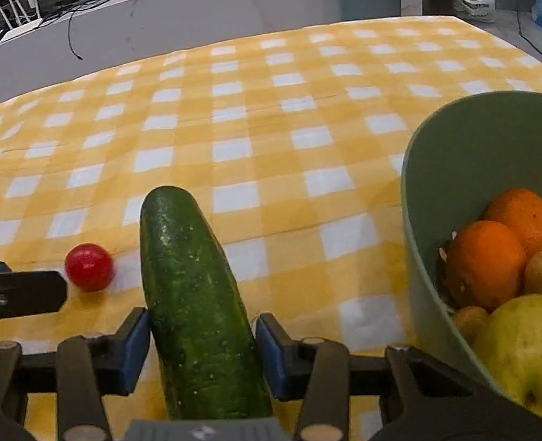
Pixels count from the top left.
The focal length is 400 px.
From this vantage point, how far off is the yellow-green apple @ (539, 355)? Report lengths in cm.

10.7 cm

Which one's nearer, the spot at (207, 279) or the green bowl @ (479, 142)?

the spot at (207, 279)

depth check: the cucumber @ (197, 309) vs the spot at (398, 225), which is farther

the spot at (398, 225)

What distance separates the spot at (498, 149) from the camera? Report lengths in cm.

19.7 cm

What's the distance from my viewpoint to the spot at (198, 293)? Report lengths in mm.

137 mm

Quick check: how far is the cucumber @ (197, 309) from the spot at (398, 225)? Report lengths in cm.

13.8 cm

